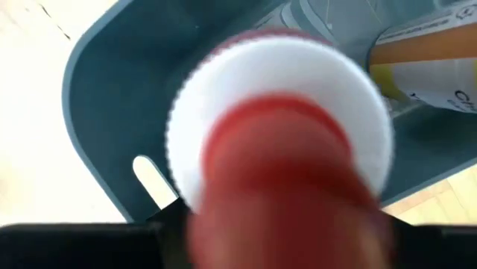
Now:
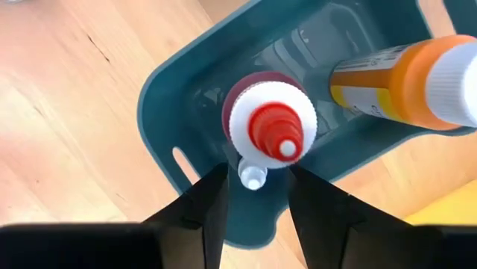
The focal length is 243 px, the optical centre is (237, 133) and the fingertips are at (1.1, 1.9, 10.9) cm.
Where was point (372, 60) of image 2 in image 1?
[458, 11]
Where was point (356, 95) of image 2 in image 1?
[421, 75]
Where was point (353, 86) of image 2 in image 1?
[418, 60]
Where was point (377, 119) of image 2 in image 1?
[444, 115]
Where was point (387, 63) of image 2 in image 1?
out of view
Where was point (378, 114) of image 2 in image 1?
[467, 106]
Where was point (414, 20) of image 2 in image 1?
out of view
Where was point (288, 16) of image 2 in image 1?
out of view
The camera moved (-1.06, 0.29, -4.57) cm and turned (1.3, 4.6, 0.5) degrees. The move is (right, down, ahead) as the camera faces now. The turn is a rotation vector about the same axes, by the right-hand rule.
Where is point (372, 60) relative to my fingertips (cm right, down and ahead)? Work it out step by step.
In image 1: (458, 11)
Lens distortion: small
With the camera's turn undone = (458, 11) rotated by (-1.3, -4.6, -0.5) degrees = (422, 24)
Disparity in x = 422 - 372 = 50 px
Pixels from centre = 422 - 237 = 185 px
Depth = (focal length * move right - pixels from centre * move ahead) / disparity = (243 * (-1.06) - 185 * (-4.57)) / 50 = (-257.58 - (-845.45)) / 50 = 587.87 / 50 = 11.8 cm
Right of the camera = (x - centre x) * depth / focal length = (372 - 237) * 11.8 / 243 = 6.6 cm
Down from the camera = (y - centre y) * depth / focal length = (60 - 133) * 11.8 / 243 = -3.5 cm
Offset = (right, down, depth) - fingertips = (6.6, -3.5, 11.8) - (1.1, 1.9, 10.9) = (5.5, -5.4, 0.9) cm
Between the fingers? no
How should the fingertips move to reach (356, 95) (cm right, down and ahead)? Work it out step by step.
In image 1: (421, 75)
Lens distortion: small
With the camera's turn undone = (421, 75) rotated by (-1.3, -4.6, -0.5) degrees = (391, 82)
Disparity in x = 391 - 356 = 35 px
Pixels from centre = 391 - 237 = 154 px
Depth = (focal length * move right - pixels from centre * move ahead) / disparity = (243 * (-1.06) - 154 * (-4.57)) / 35 = (-257.58 - (-703.78)) / 35 = 446.2 / 35 = 12.7 cm
Right of the camera = (x - centre x) * depth / focal length = (356 - 237) * 12.7 / 243 = 6.2 cm
Down from the camera = (y - centre y) * depth / focal length = (95 - 133) * 12.7 / 243 = -2.0 cm
Offset = (right, down, depth) - fingertips = (6.2, -2.0, 12.7) - (1.1, 1.9, 10.9) = (5.1, -3.9, 1.8) cm
Between the fingers? no
